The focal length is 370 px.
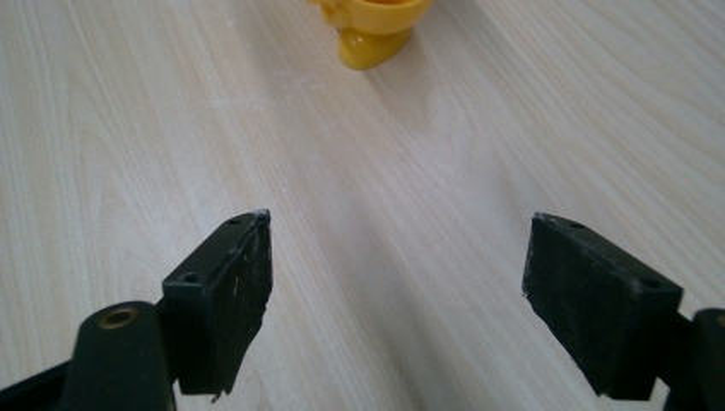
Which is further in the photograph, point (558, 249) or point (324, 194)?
point (324, 194)

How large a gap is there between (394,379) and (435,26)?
0.197m

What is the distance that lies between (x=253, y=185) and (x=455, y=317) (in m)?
0.119

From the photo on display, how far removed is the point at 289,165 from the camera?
7.77 inches

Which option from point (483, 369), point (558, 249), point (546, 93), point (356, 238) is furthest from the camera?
point (546, 93)

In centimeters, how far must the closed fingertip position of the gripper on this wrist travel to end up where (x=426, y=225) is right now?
7.4

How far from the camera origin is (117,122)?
211 mm

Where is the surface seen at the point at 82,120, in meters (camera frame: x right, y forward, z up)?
(-0.160, 0.212, 0.048)

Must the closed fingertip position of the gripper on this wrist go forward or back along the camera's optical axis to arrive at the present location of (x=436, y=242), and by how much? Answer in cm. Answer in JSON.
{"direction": "forward", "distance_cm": 6.8}

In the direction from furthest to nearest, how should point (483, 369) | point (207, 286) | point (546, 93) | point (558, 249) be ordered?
point (546, 93), point (483, 369), point (558, 249), point (207, 286)

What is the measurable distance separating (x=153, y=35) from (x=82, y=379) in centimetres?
24.3

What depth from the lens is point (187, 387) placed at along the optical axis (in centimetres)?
6.9

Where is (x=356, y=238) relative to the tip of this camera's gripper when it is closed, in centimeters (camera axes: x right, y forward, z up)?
(-1.1, 7.0, -1.0)

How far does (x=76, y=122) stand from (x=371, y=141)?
171 millimetres

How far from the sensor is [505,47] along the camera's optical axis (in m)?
0.218

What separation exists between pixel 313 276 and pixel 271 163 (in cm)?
6.5

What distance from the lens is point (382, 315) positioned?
0.170m

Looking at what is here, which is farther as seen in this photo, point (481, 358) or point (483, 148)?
point (483, 148)

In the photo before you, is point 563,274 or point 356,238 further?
point 356,238

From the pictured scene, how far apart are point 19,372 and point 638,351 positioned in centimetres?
23.3

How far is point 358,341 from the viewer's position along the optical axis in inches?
6.55

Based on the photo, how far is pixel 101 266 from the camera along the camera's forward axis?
18.2 centimetres

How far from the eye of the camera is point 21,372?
16.8 centimetres

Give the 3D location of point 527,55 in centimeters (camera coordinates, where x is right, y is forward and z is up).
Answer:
(9.7, 21.6, 8.7)

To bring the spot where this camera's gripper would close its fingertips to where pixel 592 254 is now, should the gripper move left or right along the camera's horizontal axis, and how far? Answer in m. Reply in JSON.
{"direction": "right", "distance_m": 0.038}

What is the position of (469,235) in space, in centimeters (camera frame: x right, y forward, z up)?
(5.2, 18.0, -1.5)

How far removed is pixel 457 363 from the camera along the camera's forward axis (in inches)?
6.36
